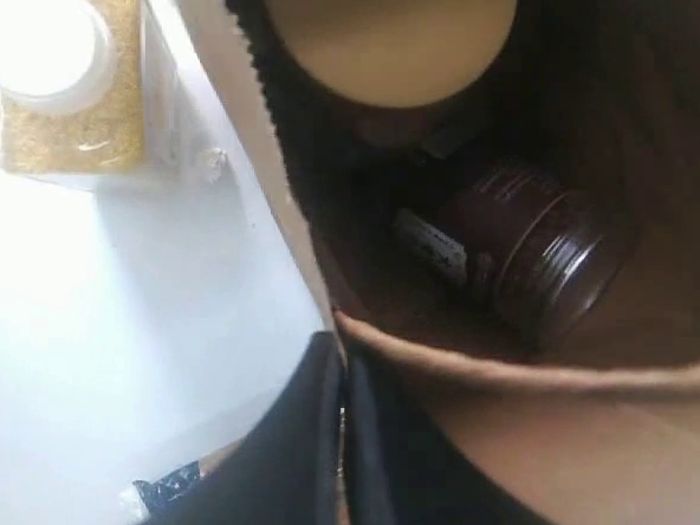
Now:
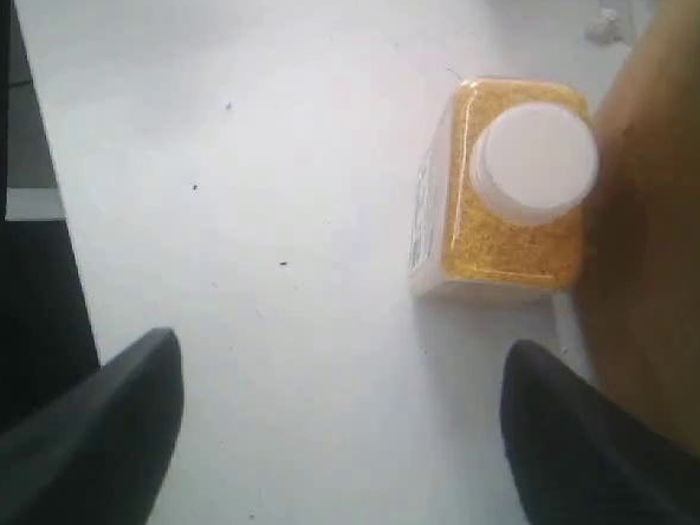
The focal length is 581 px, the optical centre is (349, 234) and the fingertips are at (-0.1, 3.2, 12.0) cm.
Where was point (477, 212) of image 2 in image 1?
[17, 110]
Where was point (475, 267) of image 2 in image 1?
[34, 161]
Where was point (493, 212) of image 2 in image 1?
[28, 107]
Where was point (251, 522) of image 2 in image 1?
out of view
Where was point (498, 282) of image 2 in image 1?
[59, 174]
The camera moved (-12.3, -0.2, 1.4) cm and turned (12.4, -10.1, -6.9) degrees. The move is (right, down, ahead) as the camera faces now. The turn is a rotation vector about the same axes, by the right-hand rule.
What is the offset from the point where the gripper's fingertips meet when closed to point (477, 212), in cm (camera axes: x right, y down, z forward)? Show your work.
Same point in image 1: (17, 110)
Lens distortion: small
Without the rotation = (17, 110) rotated by (-12.4, 10.1, 6.9) degrees = (156, 213)
Parallax in x = 156 − 477 = -321 px
Pixels from centre = 156 − 349 = -193 px
Depth = (focal length × move right − pixels from centre × move ahead) ÷ parallax = (581 × (-12.3) − (-193) × 1.4) ÷ (-321) = (-7146.3 − (-270.2)) ÷ (-321) = -6876.1 ÷ (-321) = 21.4 cm
Right of the camera = (x − centre x) × depth ÷ focal length = (477 − 349) × 21.4 ÷ 581 = 4.7 cm
Down from the camera = (y − centre y) × depth ÷ focal length = (212 − 234) × 21.4 ÷ 581 = -0.8 cm
Offset = (right, down, depth) − fingertips = (4.7, -0.8, 21.4) − (-0.1, 3.2, 12.0) = (4.8, -4.0, 9.4) cm
Between the fingers? no
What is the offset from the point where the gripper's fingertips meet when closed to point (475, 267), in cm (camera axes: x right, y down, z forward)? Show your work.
Same point in image 1: (34, 161)
Lens distortion: small
Without the rotation = (34, 161) rotated by (-12.4, 10.1, 6.9) degrees = (161, 260)
Parallax in x = 161 − 475 = -314 px
Pixels from centre = 161 − 349 = -188 px
Depth = (focal length × move right − pixels from centre × move ahead) ÷ parallax = (581 × (-12.3) − (-188) × 1.4) ÷ (-314) = (-7146.3 − (-263.2)) ÷ (-314) = -6883.1 ÷ (-314) = 21.9 cm
Right of the camera = (x − centre x) × depth ÷ focal length = (475 − 349) × 21.9 ÷ 581 = 4.7 cm
Down from the camera = (y − centre y) × depth ÷ focal length = (267 − 234) × 21.9 ÷ 581 = 1.2 cm
Offset = (right, down, depth) − fingertips = (4.7, 1.2, 21.9) − (-0.1, 3.2, 12.0) = (4.8, -2.0, 9.9) cm
Between the fingers? no
